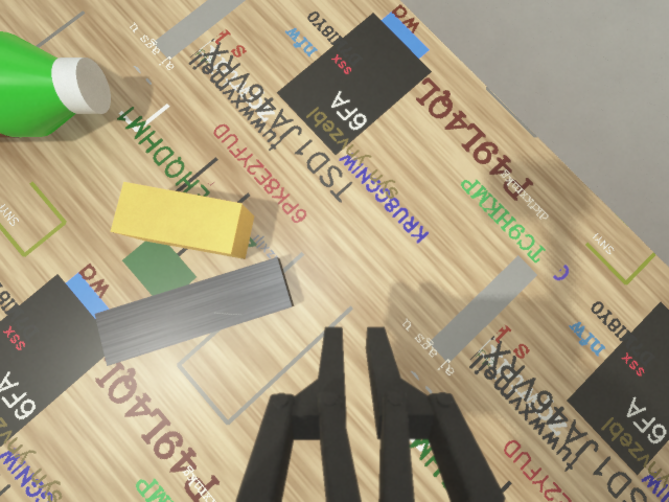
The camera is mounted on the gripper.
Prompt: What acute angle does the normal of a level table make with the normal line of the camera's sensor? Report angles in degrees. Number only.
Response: 7

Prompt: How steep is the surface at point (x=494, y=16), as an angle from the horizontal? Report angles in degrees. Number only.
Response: 90

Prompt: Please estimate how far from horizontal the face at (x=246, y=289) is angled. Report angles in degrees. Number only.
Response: 0

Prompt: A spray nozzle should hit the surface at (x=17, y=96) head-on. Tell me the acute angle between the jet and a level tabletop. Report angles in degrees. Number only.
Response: 38

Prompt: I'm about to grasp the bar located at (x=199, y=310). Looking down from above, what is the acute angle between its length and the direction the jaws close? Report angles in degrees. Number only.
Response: 18

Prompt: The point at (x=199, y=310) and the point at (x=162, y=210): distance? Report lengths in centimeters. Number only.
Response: 6

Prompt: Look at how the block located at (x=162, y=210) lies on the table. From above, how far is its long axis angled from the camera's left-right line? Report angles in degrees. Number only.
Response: 10

